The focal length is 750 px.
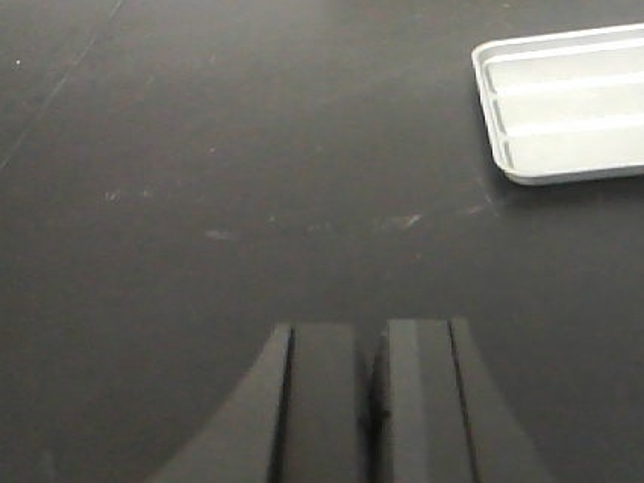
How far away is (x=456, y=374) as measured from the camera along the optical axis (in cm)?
10.2

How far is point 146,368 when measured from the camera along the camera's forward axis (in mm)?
321

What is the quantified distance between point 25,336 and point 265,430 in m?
0.289

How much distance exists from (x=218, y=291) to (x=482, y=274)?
0.120 m

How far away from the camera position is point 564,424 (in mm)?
263

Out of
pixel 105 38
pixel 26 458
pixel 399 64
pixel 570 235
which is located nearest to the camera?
pixel 26 458

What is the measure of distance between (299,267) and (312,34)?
259 mm

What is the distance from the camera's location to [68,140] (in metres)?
0.483

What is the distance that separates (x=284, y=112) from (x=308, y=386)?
378 millimetres

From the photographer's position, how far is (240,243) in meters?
0.372

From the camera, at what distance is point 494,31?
504 millimetres

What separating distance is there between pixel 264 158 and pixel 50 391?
17.1cm

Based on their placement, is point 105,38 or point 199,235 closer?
point 199,235

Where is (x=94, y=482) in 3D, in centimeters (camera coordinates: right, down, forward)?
(-8.1, 8.6, 28.3)

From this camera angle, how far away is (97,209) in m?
0.416

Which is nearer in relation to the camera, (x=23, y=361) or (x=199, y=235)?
(x=23, y=361)

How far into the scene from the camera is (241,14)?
601mm

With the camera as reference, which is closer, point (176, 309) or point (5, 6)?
point (176, 309)

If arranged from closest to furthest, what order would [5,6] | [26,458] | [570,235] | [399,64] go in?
[26,458]
[570,235]
[399,64]
[5,6]

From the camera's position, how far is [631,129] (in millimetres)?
385

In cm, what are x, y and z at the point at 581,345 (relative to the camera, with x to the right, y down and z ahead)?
(10.0, 4.0, 28.6)

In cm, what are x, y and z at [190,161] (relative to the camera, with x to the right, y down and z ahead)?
(-7.7, -4.7, 44.0)

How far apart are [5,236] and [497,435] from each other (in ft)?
1.228
